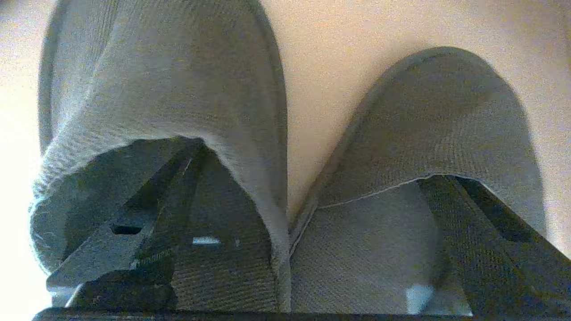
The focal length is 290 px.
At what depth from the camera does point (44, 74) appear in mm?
128

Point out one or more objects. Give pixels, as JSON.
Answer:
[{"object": "slippers", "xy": [249, 103]}]

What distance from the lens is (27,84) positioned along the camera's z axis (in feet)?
0.419
